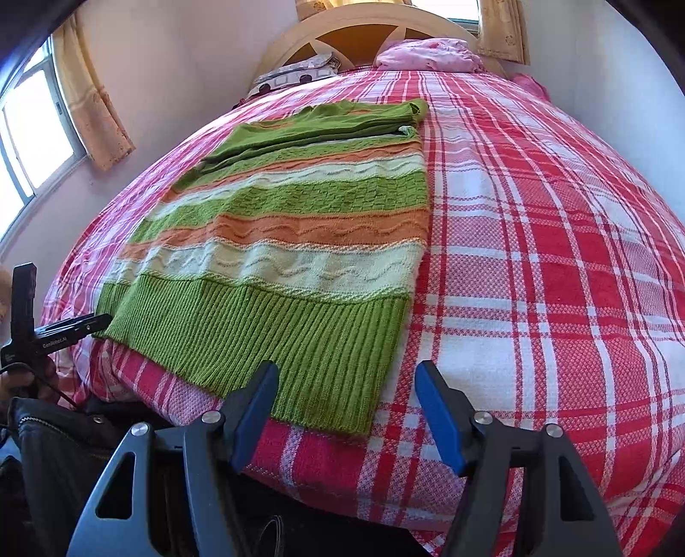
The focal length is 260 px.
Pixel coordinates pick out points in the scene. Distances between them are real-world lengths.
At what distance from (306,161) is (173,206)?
217 millimetres

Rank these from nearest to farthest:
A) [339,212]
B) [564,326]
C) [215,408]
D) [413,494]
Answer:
1. [413,494]
2. [564,326]
3. [215,408]
4. [339,212]

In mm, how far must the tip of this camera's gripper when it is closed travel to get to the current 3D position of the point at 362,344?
15

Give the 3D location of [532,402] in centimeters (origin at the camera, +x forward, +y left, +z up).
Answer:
(9.7, -9.2, -5.2)

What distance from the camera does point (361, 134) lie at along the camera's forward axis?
307 mm

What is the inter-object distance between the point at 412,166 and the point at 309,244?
0.12 meters

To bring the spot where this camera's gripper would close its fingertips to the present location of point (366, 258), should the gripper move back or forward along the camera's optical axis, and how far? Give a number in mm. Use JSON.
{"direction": "forward", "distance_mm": 42}

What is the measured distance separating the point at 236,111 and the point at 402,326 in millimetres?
1358

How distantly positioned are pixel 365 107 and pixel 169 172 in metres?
0.49

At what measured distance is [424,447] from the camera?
101 mm

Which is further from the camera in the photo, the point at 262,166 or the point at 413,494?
the point at 262,166

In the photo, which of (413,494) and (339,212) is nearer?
(413,494)

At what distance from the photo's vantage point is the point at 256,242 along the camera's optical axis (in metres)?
0.20

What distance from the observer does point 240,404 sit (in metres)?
0.08

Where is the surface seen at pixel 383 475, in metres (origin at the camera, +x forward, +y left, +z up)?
(0.098, -0.017, -0.081)

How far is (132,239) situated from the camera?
292mm

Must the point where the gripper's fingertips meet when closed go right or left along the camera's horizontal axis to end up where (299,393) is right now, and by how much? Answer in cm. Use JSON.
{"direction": "left", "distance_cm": 2.5}

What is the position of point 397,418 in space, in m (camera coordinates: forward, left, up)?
(0.113, -0.025, -0.058)

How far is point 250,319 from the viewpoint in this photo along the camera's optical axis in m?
0.16

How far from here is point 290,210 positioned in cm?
21.4

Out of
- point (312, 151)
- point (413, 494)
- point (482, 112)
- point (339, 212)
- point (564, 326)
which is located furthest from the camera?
point (482, 112)

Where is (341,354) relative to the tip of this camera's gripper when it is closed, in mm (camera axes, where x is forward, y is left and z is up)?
(6, 3, 6)

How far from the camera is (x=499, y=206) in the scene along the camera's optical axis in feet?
0.58

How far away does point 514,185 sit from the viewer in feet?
0.63

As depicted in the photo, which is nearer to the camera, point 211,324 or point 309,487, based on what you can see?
point 309,487

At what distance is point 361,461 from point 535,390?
0.303 ft

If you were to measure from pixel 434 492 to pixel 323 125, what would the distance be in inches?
17.45
